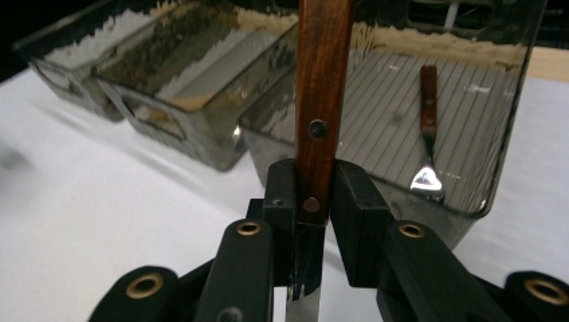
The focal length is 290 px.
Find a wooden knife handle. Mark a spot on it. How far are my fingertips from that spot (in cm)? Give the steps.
Where the fingertips would meet: at (307, 177), depth ~ 11.2 cm
Wooden knife handle: at (325, 15), depth ~ 7.5 cm
Ahead = object depth - fingertip depth = 7.5 - 11.2 = -3.7 cm
Right of the fingertips ~ 0.2 cm
Down from the fingertips ~ -4.4 cm
Distance = sqrt(ahead**2 + right**2 + down**2) = sqrt((-3.7)**2 + 0.2**2 + (-4.4)**2) = 5.8 cm
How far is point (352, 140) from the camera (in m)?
0.28
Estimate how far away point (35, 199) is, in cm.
29.7
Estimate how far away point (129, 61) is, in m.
0.34
